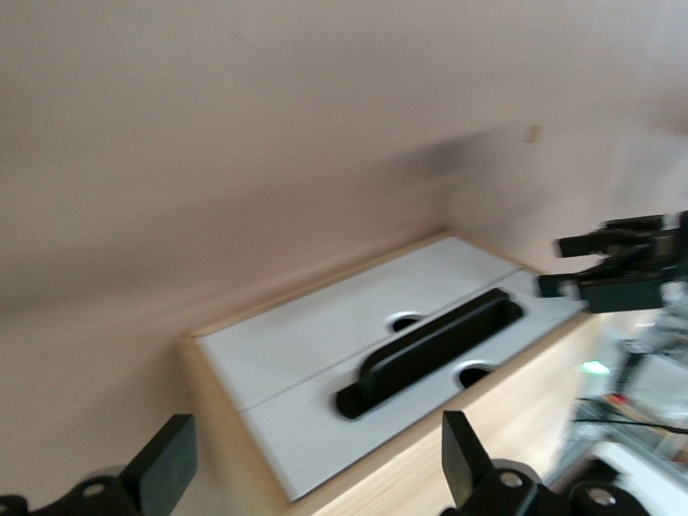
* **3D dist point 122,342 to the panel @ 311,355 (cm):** 16
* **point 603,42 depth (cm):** 57
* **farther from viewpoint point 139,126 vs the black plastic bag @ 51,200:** can't see any black plastic bag
